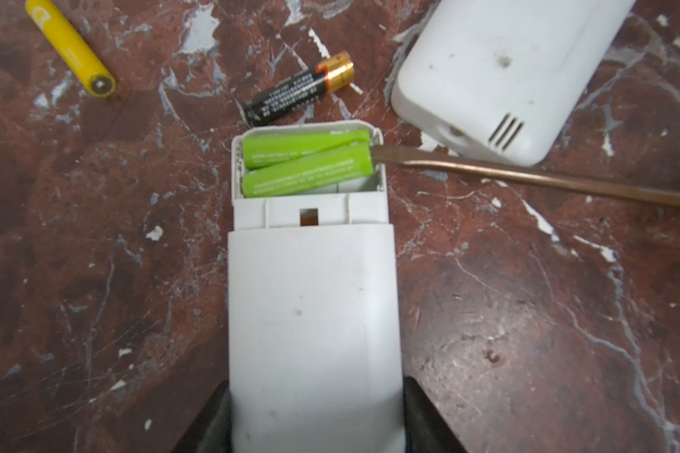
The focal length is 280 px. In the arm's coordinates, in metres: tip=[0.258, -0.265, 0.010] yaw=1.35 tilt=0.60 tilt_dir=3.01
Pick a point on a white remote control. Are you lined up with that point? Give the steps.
White remote control: at (314, 311)
Going straight down, the gripper lands at: (320, 399)
Gap right in the picture ≈ 0.000 m
Gap up in the picture ≈ 0.029 m
Picture right, in the arm's axes = (cos(yaw), sin(yaw)) = (cos(1.35), sin(1.35)) = (0.219, 0.976)
Picture up, in the arm's axes = (-sin(yaw), cos(yaw)) = (-0.976, 0.219)
Move = gap right * picture right + gap up * picture up = 0.000 * (0.219, 0.976) + 0.029 * (-0.976, 0.219) = (-0.028, 0.006) m
Target = tip + move = (0.258, -0.265) + (-0.028, 0.006) = (0.230, -0.259) m
Length of the move = sqrt((-0.028)^2 + 0.006^2) = 0.029 m
Lined up (within 0.02 m)? 0.029 >= 0.02, so no
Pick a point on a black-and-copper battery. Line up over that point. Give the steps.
Black-and-copper battery: at (298, 88)
Going straight down, the gripper lands at: (320, 399)
Gap right in the picture ≈ -0.006 m
Gap up in the picture ≈ 0.099 m
Picture right, in the arm's axes = (cos(yaw), sin(yaw)) = (cos(1.35), sin(1.35)) = (0.219, 0.976)
Picture up, in the arm's axes = (-sin(yaw), cos(yaw)) = (-0.976, 0.219)
Move = gap right * picture right + gap up * picture up = -0.006 * (0.219, 0.976) + 0.099 * (-0.976, 0.219) = (-0.098, 0.016) m
Target = tip + move = (0.258, -0.265) + (-0.098, 0.016) = (0.160, -0.249) m
Length of the move = sqrt((-0.098)^2 + 0.016^2) = 0.099 m
Lined up before moving (within 0.02 m)? 0.099 >= 0.02, so no
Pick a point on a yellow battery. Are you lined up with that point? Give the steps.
Yellow battery: at (69, 46)
Going straight down, the gripper lands at: (320, 399)
Gap right in the picture ≈ -0.095 m
Gap up in the picture ≈ 0.121 m
Picture right, in the arm's axes = (cos(yaw), sin(yaw)) = (cos(1.35), sin(1.35)) = (0.219, 0.976)
Picture up, in the arm's axes = (-sin(yaw), cos(yaw)) = (-0.976, 0.219)
Move = gap right * picture right + gap up * picture up = -0.095 * (0.219, 0.976) + 0.121 * (-0.976, 0.219) = (-0.139, -0.066) m
Target = tip + move = (0.258, -0.265) + (-0.139, -0.066) = (0.119, -0.331) m
Length of the move = sqrt((-0.139)^2 + (-0.066)^2) = 0.154 m
Lined up (within 0.02 m)? 0.154 >= 0.02, so no
